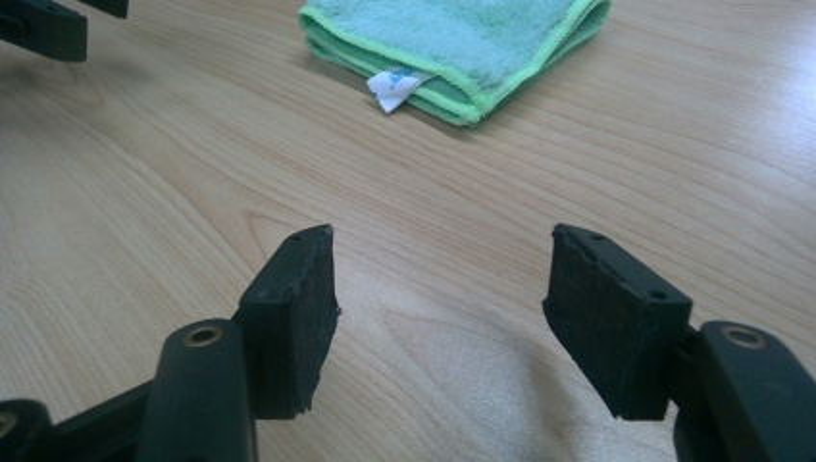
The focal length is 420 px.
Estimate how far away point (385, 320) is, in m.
0.129
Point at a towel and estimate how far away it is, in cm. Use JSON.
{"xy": [484, 43], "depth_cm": 19.8}
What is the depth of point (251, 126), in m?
0.203
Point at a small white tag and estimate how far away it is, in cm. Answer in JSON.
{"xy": [391, 85], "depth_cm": 19.3}
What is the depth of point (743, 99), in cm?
18.2
